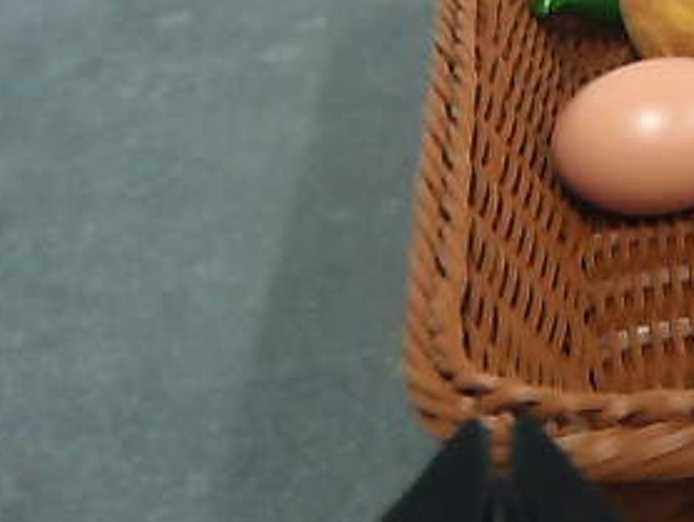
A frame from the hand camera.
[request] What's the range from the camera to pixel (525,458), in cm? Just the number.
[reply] 11.0
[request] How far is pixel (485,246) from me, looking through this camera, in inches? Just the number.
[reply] 10.1
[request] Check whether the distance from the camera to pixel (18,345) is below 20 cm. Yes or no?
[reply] No.
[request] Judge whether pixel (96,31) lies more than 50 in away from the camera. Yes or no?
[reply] No.
